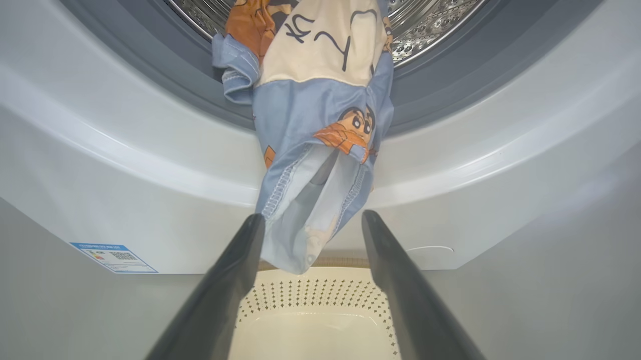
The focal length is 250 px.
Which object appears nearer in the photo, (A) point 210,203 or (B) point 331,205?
(B) point 331,205

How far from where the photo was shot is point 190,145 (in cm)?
18.8

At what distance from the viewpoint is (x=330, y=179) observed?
5.59 inches

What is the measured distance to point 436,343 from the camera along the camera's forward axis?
53 mm

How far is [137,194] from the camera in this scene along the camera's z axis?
206 millimetres

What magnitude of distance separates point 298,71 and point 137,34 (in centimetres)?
9.7

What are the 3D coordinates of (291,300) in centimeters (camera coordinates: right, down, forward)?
(-4.1, 18.4, 35.2)

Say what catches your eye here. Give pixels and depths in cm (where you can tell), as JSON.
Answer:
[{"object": "perforated steel drum", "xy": [430, 24]}, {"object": "clothes", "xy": [320, 99], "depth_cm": 14.9}, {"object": "blue label sticker", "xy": [112, 258], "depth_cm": 31.1}]

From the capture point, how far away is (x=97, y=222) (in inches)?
9.36

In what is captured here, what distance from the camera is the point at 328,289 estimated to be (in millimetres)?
339

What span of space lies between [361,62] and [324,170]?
8.1cm

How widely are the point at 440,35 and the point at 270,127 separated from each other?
16.7cm

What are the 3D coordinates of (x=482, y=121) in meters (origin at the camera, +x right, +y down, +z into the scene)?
(0.131, -0.042, 0.194)

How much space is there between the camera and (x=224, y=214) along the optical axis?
24.0 centimetres

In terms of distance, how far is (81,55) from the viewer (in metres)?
0.127

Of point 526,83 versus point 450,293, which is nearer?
point 526,83

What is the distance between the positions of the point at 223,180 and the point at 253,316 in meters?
0.241

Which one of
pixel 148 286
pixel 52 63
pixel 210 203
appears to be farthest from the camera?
pixel 148 286
